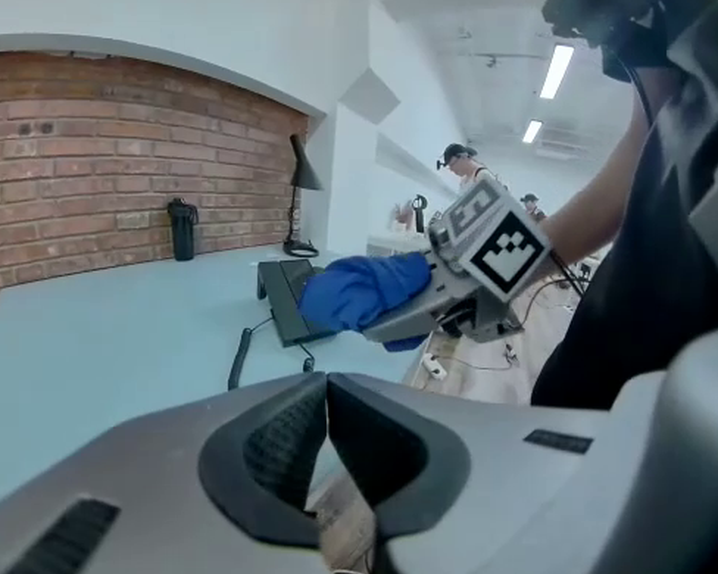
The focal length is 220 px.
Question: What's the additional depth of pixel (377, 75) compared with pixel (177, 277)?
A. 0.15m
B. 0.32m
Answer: B. 0.32m

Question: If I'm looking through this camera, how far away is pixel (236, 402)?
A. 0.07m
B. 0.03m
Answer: A. 0.07m

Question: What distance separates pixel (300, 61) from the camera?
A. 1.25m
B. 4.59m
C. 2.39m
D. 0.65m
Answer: D. 0.65m

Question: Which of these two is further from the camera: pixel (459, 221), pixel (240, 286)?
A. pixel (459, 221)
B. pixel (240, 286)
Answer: B. pixel (240, 286)

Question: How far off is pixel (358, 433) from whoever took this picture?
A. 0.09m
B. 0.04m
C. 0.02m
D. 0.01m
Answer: A. 0.09m

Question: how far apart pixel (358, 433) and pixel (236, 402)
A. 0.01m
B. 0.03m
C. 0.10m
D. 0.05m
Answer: D. 0.05m

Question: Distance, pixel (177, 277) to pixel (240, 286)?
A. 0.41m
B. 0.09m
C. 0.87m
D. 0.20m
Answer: D. 0.20m

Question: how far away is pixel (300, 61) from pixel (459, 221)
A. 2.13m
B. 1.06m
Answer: B. 1.06m

